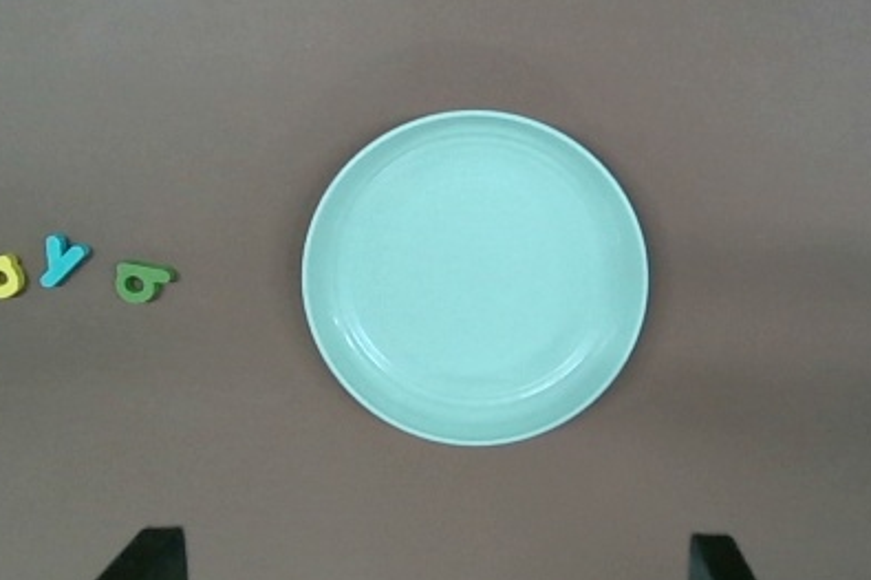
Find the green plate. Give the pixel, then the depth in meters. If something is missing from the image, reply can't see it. (477,276), 0.512m
